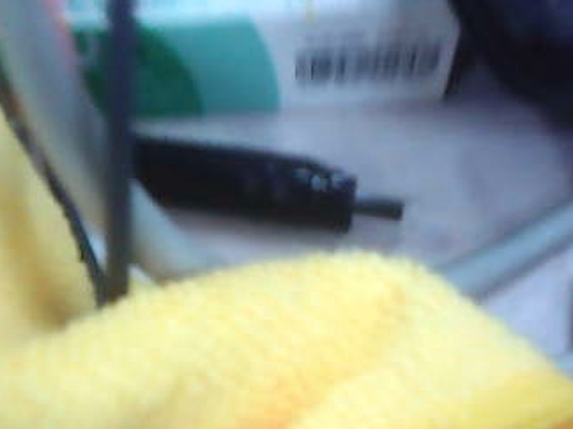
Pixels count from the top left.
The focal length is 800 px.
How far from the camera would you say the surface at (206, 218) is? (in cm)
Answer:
Depth: 14.8 cm.
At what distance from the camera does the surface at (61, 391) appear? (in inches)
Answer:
I'd estimate 2.9 in.
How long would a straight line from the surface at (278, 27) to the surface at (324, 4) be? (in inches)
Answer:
That's roughly 0.4 in.
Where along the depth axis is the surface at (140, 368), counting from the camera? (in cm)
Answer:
7.7 cm.
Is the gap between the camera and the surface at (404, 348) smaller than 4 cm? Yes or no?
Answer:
No
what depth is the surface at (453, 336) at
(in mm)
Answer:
Its depth is about 90 mm.
